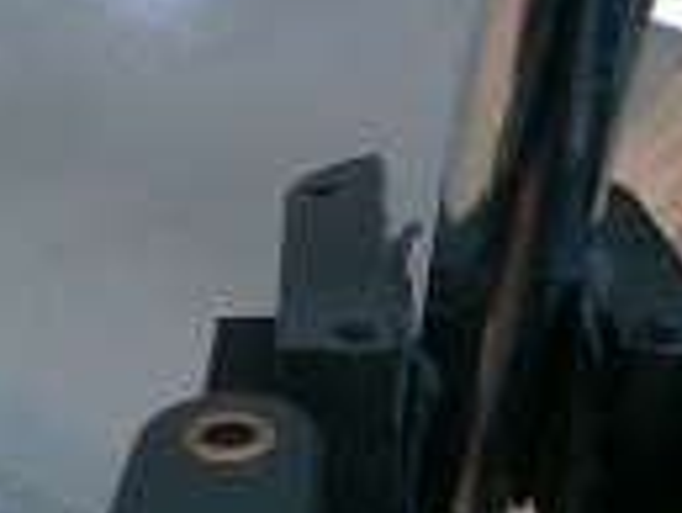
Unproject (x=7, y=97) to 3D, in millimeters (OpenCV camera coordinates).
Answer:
(-77, -37, 265)

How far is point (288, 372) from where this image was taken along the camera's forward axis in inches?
3.12

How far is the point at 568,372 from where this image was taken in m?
0.087

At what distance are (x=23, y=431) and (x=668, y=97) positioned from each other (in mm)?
185

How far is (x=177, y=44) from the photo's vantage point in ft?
0.952

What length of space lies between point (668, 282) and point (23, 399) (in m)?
0.136

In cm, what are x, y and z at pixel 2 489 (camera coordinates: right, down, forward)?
(-5.3, 3.7, 18.1)

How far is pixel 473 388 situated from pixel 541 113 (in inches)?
0.91

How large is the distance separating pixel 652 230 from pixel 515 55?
0.027m

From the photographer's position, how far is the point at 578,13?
73 mm

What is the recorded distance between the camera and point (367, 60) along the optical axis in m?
0.293

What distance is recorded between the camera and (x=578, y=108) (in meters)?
0.077

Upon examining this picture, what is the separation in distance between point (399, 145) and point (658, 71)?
8.3cm

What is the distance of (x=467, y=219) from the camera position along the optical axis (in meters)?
0.083

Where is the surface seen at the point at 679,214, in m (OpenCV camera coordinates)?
(0.075, -0.009, 0.254)

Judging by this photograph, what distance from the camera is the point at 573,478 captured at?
0.280 feet

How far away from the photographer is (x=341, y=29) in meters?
0.305
